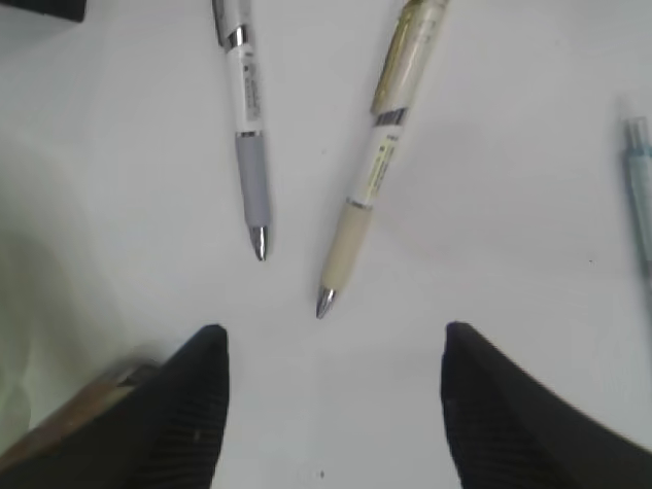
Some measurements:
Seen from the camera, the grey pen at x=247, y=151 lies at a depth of 0.213 meters.
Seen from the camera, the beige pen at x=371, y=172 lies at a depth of 0.207 meters.
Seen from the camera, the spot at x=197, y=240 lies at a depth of 0.237 meters.
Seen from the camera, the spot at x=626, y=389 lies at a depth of 0.212 meters.
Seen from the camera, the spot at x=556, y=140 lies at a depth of 0.195 meters.
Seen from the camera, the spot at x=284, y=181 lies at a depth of 0.221 meters.
